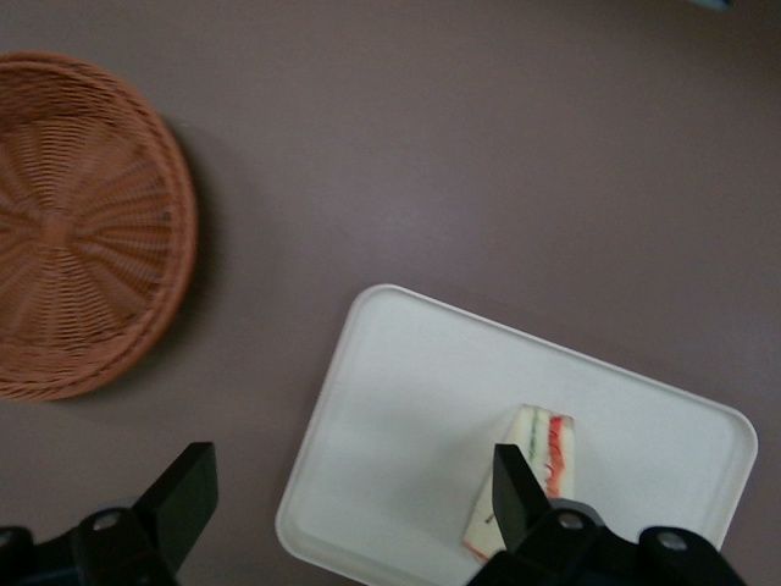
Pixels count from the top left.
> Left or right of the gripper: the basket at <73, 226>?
Left.
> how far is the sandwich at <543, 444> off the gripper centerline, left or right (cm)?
14.1 cm right.
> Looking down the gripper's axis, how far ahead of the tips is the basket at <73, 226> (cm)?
28.8 cm.
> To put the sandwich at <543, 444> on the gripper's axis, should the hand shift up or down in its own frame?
Down.
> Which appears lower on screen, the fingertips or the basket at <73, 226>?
The fingertips.
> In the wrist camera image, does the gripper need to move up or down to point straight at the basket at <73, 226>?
Up.
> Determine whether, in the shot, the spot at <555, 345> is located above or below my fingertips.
Above.
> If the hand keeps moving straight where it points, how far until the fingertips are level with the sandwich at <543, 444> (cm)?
22.3 cm.
